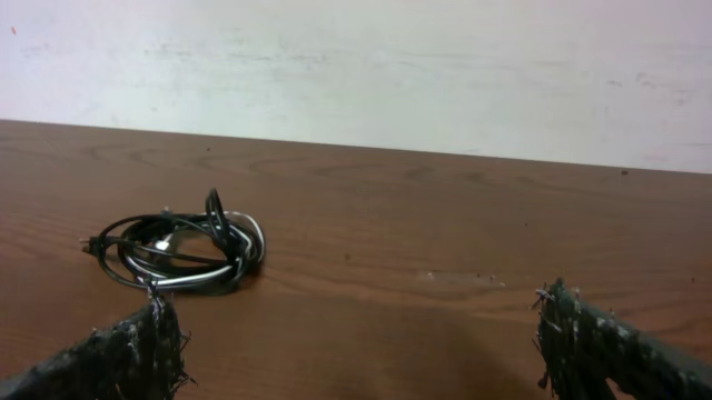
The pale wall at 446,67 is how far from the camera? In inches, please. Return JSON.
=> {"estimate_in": 20.5}
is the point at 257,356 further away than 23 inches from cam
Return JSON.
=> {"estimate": false}
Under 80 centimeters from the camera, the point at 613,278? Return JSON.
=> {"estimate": true}
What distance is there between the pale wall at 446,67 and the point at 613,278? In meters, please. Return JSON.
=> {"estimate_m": 0.341}
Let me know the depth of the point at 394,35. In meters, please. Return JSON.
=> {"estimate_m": 0.513}
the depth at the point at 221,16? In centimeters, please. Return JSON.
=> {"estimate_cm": 53.8}
